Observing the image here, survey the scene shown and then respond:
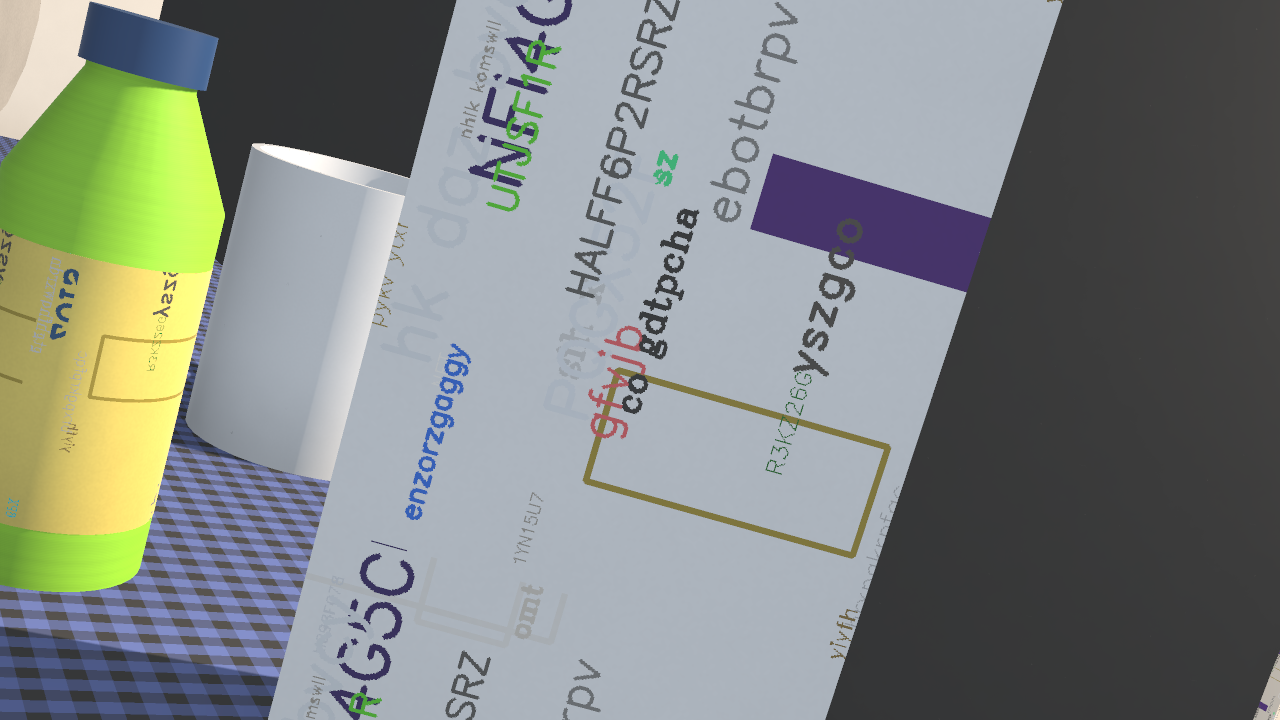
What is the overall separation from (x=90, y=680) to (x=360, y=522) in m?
0.169

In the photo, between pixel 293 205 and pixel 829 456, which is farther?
pixel 293 205

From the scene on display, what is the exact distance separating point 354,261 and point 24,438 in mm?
158

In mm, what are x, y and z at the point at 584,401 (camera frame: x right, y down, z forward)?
(-6, 5, 161)

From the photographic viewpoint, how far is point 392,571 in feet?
0.538

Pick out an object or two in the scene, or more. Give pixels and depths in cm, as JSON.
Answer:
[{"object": "mug", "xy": [294, 308], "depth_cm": 47.0}]

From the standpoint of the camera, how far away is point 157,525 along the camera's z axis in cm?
39.8

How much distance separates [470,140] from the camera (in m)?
0.156

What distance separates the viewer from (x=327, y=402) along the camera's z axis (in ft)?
1.562

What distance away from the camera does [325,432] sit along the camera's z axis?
47.8 centimetres

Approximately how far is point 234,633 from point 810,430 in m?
0.225

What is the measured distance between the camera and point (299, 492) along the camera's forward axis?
46.2 cm

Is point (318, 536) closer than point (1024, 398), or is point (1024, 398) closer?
point (318, 536)

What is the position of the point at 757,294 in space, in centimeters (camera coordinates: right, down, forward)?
(1.3, -0.7, 15.9)

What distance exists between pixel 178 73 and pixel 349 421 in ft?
0.651

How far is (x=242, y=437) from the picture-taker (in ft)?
1.570

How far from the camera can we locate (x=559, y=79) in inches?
6.10

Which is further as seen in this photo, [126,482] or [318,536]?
[126,482]
